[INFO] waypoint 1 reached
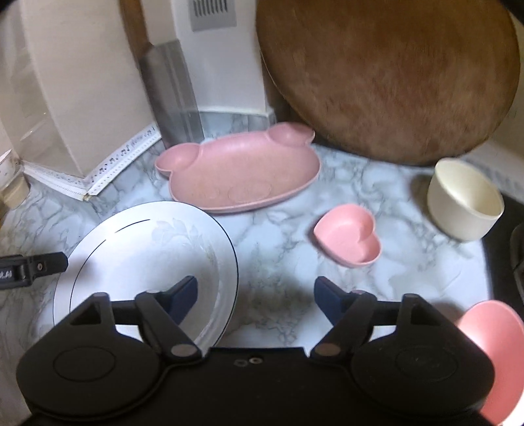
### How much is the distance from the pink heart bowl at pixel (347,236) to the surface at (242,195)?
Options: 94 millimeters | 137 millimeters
137 millimeters

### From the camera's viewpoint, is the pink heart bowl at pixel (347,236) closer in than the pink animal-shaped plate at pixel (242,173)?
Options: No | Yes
Yes

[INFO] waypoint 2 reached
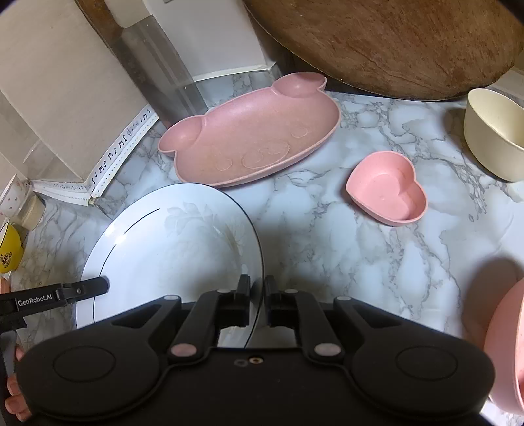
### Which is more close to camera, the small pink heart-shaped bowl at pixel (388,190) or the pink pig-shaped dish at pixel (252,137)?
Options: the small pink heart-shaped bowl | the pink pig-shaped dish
the small pink heart-shaped bowl

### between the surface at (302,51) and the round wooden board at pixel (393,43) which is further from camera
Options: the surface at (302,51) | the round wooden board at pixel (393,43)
the surface at (302,51)

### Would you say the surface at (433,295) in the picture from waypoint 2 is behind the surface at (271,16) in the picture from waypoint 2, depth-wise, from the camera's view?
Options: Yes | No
No

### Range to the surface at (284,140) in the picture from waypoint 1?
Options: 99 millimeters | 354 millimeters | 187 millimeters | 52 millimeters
354 millimeters

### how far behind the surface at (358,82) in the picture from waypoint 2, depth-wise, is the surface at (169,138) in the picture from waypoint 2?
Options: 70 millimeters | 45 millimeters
45 millimeters

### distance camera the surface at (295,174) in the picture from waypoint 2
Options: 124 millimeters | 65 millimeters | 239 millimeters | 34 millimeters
239 millimeters

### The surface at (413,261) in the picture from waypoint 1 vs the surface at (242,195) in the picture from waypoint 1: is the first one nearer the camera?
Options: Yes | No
Yes

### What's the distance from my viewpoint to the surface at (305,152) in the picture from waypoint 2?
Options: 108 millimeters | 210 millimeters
210 millimeters

